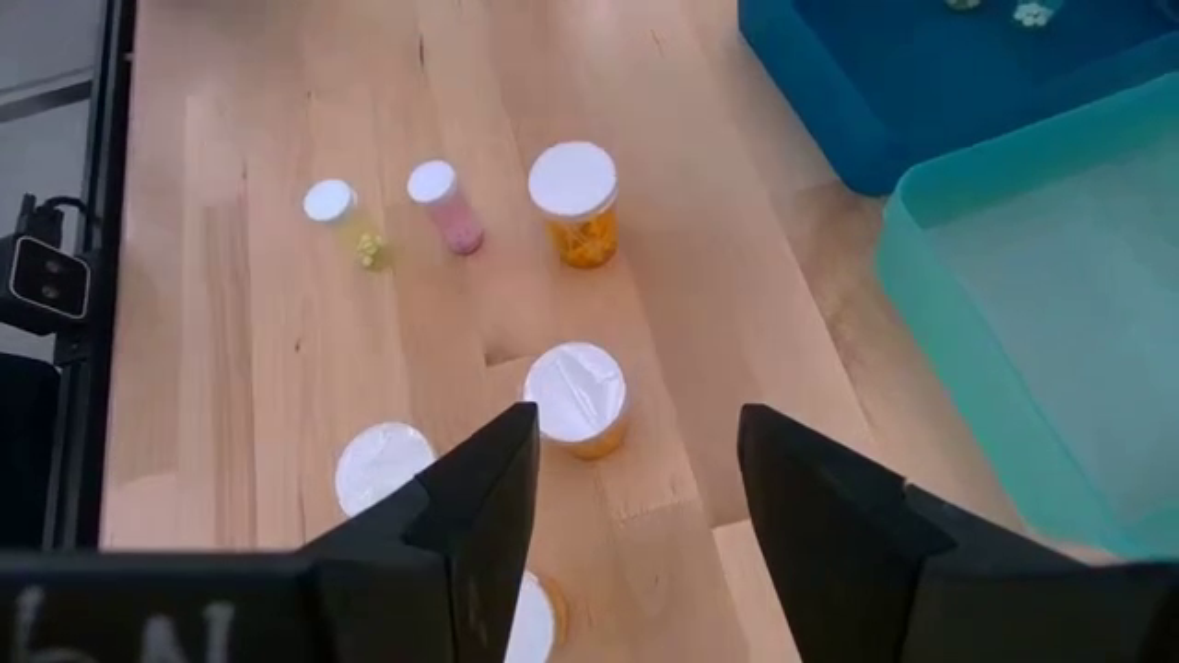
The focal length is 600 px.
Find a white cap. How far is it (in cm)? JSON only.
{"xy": [387, 453], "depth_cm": 26.1}
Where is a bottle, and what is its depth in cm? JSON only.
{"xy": [431, 185], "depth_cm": 31.8}
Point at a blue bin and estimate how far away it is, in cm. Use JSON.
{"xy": [910, 76], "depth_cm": 38.3}
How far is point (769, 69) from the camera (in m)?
0.392
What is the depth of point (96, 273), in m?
0.392
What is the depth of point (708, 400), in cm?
32.3
